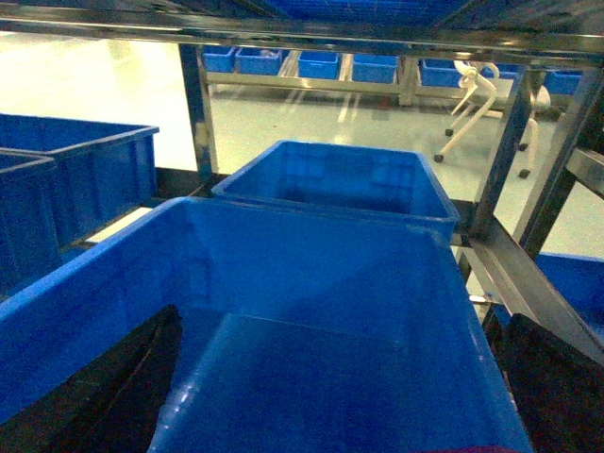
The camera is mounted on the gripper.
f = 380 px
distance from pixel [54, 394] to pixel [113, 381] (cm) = 1.0
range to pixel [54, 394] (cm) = 6.8
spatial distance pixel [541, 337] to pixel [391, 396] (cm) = 35.8
